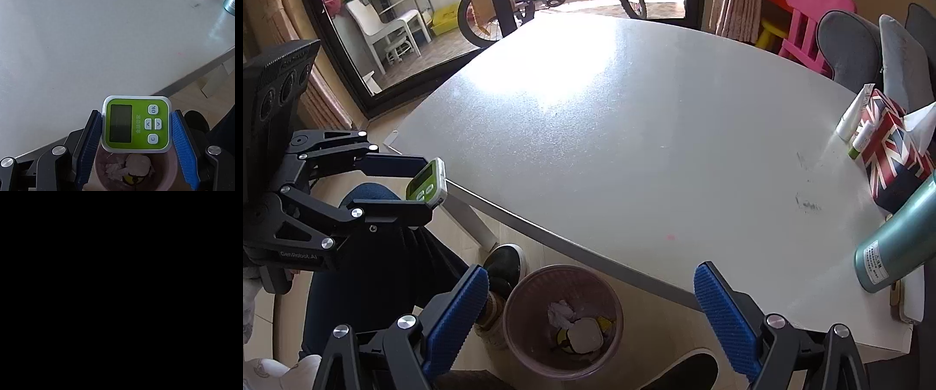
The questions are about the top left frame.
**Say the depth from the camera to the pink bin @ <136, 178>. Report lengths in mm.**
571 millimeters.

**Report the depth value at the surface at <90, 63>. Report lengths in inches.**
10.5 inches.

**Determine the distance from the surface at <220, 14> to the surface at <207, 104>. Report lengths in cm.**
49.2 centimeters.

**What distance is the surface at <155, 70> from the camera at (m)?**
0.265 meters.

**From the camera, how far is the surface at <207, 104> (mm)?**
751 millimeters.

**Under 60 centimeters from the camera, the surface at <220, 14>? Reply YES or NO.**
YES.

